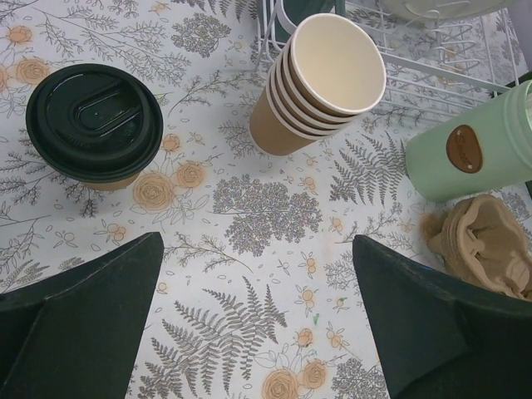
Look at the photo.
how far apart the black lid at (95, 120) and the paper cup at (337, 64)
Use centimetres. Going straight from the black lid at (95, 120) to the paper cup at (337, 64) covers 18.6 centimetres.
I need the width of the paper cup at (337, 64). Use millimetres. Edge to edge, the paper cup at (337, 64) spans 86 millimetres.
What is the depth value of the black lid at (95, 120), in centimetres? The depth of the black lid at (95, 120) is 22.1 centimetres.
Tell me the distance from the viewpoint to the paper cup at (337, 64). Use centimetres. The paper cup at (337, 64) is at a depth of 25.9 centimetres.
